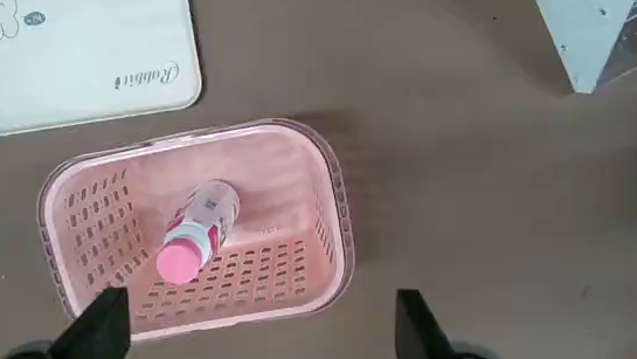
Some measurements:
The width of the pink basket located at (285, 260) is 200 mm.
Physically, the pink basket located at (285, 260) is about 299 mm in length.
